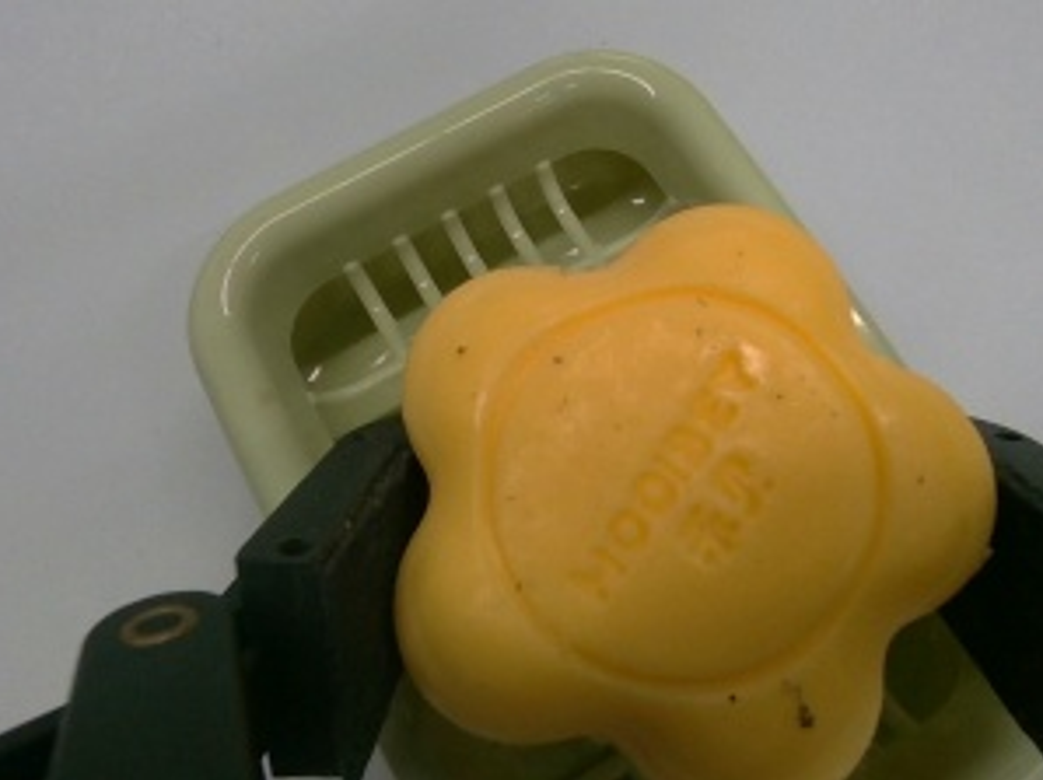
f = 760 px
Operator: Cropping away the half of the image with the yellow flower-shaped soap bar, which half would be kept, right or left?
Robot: Left
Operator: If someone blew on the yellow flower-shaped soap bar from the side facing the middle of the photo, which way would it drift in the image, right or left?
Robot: Right
